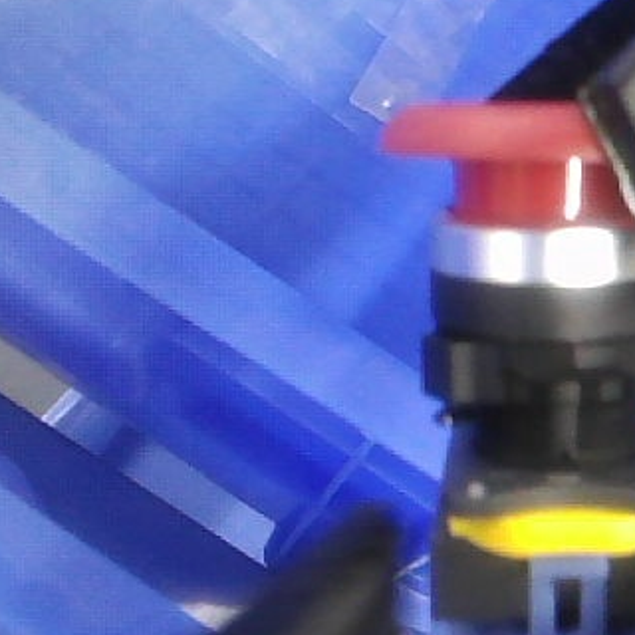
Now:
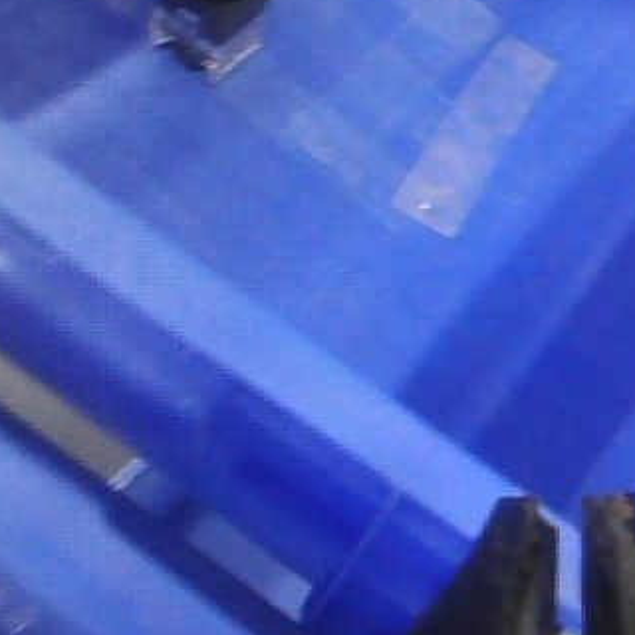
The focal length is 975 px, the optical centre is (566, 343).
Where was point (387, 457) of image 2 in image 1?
[356, 402]
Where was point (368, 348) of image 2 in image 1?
[328, 262]
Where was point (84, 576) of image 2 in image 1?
[3, 554]
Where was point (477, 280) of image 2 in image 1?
[444, 186]
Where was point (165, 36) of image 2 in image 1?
out of view
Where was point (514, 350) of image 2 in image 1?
hidden
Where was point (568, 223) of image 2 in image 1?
hidden
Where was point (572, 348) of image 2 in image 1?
hidden
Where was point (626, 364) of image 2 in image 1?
hidden
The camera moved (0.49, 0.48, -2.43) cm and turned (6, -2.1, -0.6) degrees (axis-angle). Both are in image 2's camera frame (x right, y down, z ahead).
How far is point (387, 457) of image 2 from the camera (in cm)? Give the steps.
Same point in image 1: (356, 402)
Lens distortion: small
With the camera's turn undone = (356, 402) rotated by (-6, 2.1, 0.6) degrees = (390, 503)
Shift in y = 503 - 457 = 46 px
Pixels from centre = 503 - 343 = 160 px
Depth = (focal length · move down - pixels from centre · move ahead) / shift = (975 · 0.48 - 160 · (-2.43)) / 46 = (468 - (-388.8)) / 46 = 856.8 / 46 = 18.6 cm
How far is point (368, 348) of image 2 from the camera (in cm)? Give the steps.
Same point in image 1: (328, 262)
Lens distortion: small
With the camera's turn undone = (328, 262) rotated by (-6, 2.1, 0.6) degrees = (367, 362)
Shift in y = 362 - 348 = 14 px
Pixels from centre = 362 - 343 = 19 px
Depth = (focal length · move down - pixels from centre · move ahead) / shift = (975 · 0.48 - 19 · (-2.43)) / 14 = (468 - (-46.17)) / 14 = 514.17 / 14 = 36.7 cm
